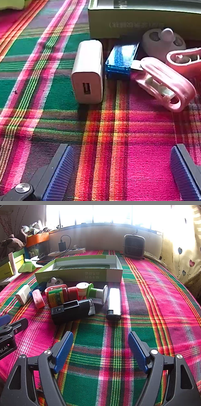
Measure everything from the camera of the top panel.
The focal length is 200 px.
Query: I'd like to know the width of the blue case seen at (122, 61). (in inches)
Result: It's about 0.8 in across.
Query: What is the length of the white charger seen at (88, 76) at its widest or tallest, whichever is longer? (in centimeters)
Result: I'd put the white charger seen at (88, 76) at 5.0 cm.
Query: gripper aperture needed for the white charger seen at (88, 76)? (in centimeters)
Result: I'd put it at 2.1 cm.
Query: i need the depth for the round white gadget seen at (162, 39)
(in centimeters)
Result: 18.2 cm.
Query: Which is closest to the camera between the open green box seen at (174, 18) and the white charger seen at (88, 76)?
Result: The white charger is closer to the camera.
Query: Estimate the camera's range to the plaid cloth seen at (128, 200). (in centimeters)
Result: Depth: 10.3 cm.
